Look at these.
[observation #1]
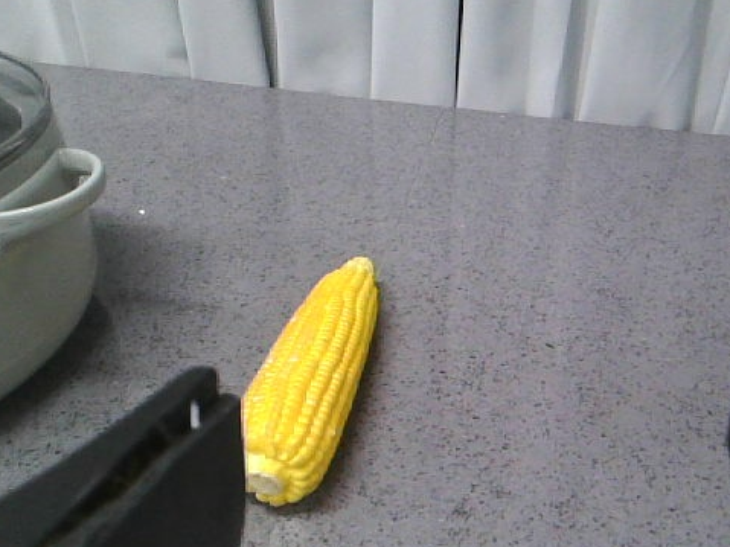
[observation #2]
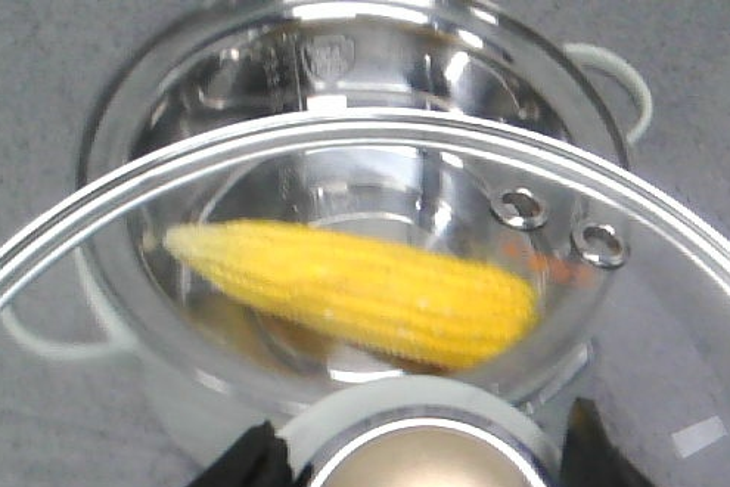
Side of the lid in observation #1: left.
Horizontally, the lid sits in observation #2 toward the right.
